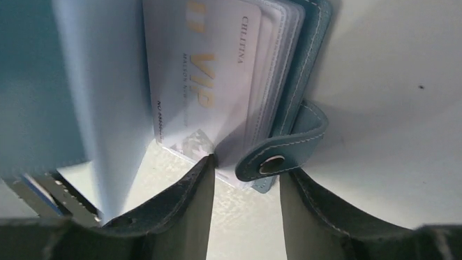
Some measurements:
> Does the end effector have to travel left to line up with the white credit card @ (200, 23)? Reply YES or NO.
YES
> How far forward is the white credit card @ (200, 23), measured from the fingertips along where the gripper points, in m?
0.021m
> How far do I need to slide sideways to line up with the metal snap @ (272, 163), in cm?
right: 1.1cm
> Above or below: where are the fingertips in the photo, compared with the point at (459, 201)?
above
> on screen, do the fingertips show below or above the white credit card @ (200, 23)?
below
